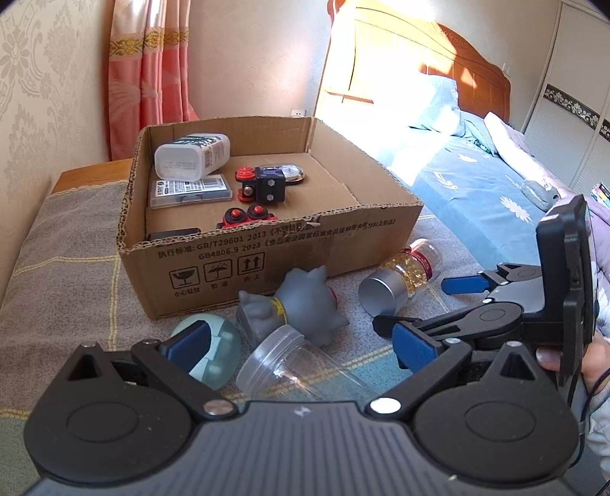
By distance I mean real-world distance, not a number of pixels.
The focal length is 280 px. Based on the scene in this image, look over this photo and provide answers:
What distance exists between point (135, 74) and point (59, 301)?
2.267ft

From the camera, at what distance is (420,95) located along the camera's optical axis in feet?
4.08

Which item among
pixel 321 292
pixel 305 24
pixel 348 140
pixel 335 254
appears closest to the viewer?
pixel 321 292

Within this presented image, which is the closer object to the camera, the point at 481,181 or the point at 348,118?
the point at 481,181

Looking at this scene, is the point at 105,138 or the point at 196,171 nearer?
the point at 196,171

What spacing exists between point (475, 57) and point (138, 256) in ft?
7.38

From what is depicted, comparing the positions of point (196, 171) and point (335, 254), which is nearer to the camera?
point (335, 254)

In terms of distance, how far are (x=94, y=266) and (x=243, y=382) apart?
0.614 feet

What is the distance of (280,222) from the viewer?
18.7 cm

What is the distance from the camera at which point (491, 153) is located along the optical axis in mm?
1315

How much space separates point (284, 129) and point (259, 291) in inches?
10.72

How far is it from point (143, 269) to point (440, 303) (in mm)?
271

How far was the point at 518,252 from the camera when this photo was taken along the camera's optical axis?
58.3 cm

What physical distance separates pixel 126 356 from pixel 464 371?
0.12m

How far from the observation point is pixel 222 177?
31.3 centimetres

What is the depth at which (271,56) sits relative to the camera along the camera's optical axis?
1.14 meters

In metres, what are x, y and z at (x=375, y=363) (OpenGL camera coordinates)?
(0.058, -0.085, -0.209)

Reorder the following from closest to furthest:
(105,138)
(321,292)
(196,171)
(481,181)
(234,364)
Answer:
1. (234,364)
2. (321,292)
3. (196,171)
4. (105,138)
5. (481,181)

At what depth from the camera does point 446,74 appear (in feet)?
4.38

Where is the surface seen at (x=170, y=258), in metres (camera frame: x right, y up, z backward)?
(-0.082, -0.002, -0.165)

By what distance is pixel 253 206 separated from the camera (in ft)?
0.83

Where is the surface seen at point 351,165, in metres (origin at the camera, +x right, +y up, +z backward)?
(0.062, 0.113, -0.339)

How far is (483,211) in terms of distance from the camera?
0.70m
